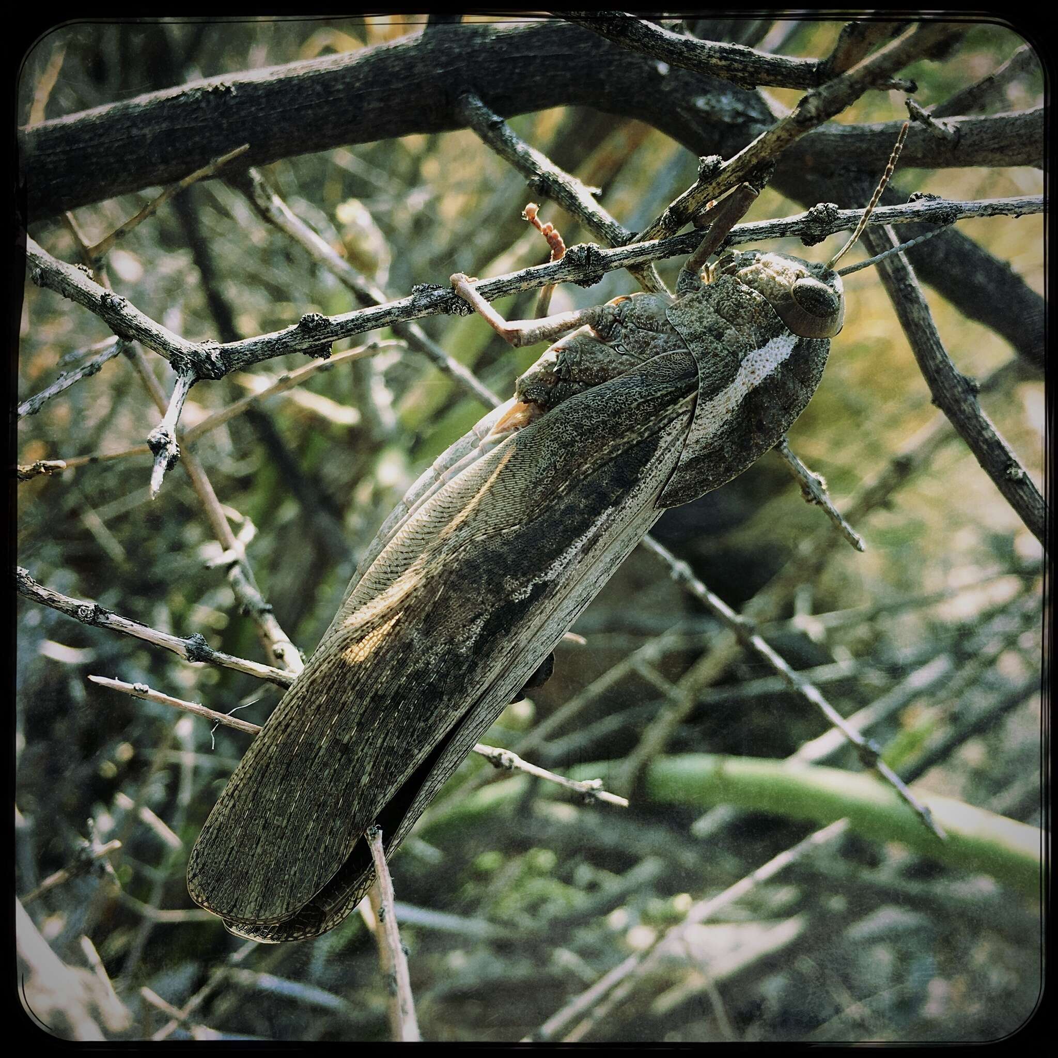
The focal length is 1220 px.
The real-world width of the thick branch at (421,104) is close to one centimetre.
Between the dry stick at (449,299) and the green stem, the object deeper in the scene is the green stem.
